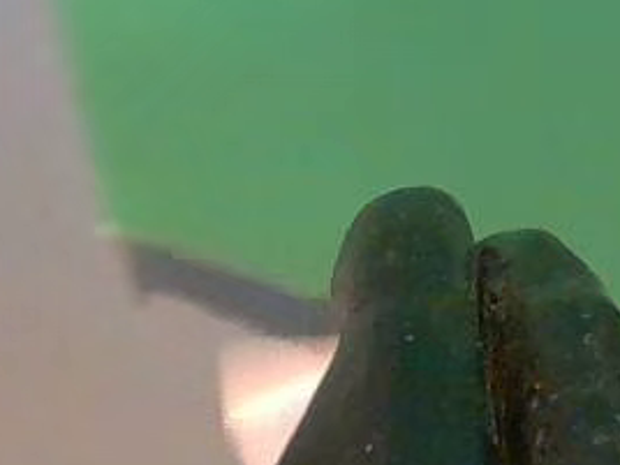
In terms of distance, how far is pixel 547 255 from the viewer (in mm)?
83

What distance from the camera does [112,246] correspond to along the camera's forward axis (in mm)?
348

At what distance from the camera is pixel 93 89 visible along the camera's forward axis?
0.298 metres

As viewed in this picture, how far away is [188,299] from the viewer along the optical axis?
0.342 meters

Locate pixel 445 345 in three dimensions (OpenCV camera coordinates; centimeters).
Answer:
(1.0, 0.8, 6.9)

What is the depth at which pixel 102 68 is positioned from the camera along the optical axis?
0.952 feet

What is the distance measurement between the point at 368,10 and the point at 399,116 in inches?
1.15

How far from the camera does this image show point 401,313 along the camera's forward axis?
0.237 feet

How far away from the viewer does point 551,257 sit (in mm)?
83

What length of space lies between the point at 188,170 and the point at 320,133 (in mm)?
57

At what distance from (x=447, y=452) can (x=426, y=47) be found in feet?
0.580

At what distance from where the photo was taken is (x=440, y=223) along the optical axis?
89 mm

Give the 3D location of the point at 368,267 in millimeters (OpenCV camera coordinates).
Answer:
(5, 3, 83)

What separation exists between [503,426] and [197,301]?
10.98 inches

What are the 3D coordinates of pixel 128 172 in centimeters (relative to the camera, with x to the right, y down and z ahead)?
(-5.9, -2.0, 31.5)

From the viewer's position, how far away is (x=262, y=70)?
25.6 cm

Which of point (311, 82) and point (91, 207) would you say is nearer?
point (311, 82)

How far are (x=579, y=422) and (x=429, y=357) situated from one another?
1.1 centimetres

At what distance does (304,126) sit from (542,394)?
20.0 centimetres
